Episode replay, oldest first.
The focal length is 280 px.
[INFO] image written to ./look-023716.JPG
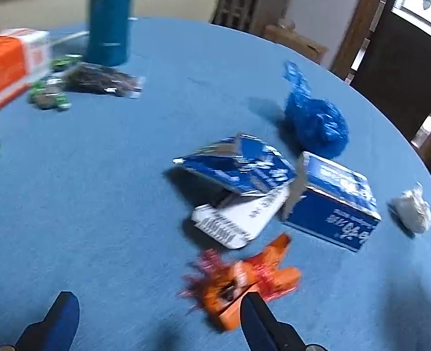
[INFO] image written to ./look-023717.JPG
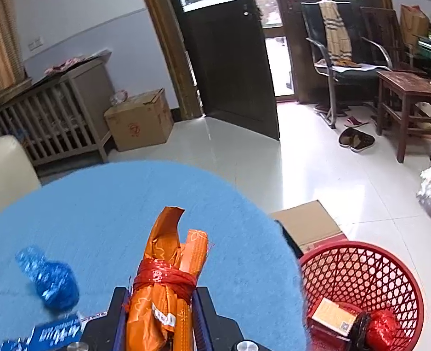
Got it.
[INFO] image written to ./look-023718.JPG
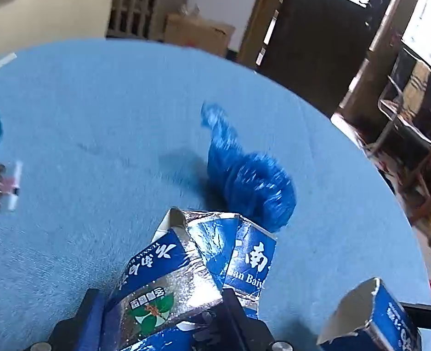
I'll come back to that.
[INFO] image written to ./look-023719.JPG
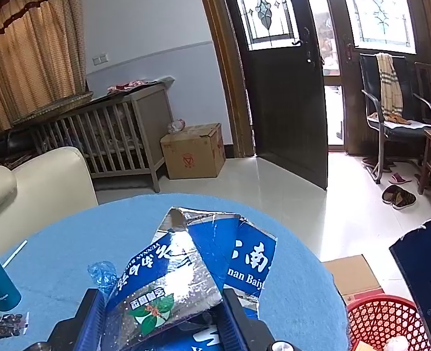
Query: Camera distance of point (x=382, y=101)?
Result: 197.6 centimetres
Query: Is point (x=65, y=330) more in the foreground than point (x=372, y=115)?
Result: Yes
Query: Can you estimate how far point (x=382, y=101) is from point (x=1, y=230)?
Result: 254.3 centimetres
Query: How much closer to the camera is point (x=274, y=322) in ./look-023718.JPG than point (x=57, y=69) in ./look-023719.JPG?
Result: 238.0 centimetres
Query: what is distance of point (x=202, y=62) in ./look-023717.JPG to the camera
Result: 224.1 centimetres
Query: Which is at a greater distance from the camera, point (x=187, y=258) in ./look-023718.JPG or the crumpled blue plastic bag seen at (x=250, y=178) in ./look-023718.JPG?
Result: The crumpled blue plastic bag seen at (x=250, y=178) in ./look-023718.JPG
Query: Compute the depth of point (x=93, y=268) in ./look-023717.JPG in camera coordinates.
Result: 41.3 centimetres
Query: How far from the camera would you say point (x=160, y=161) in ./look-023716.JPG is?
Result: 24.7 centimetres
